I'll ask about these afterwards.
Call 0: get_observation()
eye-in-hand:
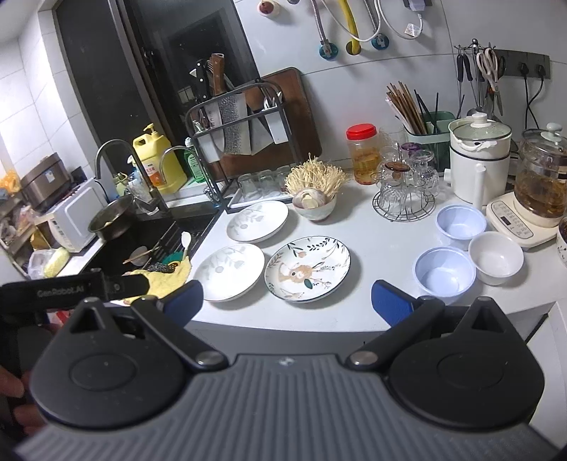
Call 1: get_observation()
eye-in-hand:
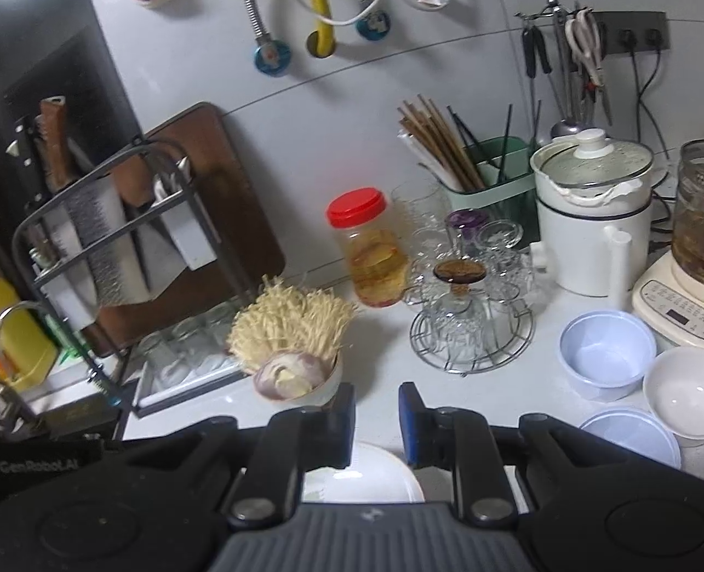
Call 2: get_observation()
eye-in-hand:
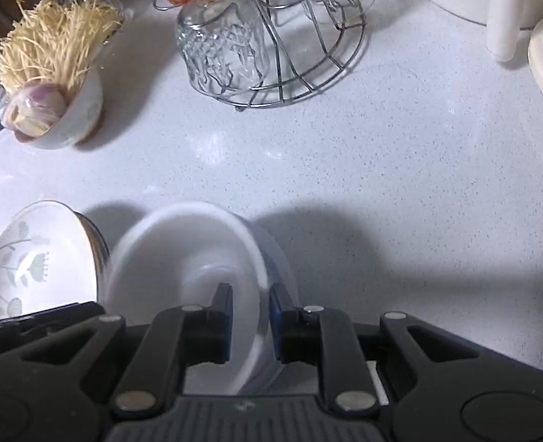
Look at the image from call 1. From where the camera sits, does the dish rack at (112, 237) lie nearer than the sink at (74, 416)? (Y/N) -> Y.
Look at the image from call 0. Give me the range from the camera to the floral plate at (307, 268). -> About 55.4 cm from the camera.
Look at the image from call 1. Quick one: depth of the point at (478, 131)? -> About 62.2 cm.
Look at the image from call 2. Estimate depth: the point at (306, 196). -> It's about 26.5 cm away.
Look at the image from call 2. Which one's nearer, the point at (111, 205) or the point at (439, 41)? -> The nearer one is the point at (439, 41).
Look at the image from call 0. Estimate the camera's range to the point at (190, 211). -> Somewhere near 100.5 cm.
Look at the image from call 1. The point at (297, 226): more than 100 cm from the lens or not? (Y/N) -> N.
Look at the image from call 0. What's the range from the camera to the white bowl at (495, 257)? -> It's roughly 40.0 cm from the lens.
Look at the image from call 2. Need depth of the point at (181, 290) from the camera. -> Estimated at 20.1 cm.
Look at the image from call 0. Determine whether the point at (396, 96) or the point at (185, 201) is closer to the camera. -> The point at (396, 96).
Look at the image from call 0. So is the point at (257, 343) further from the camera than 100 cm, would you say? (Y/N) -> N.
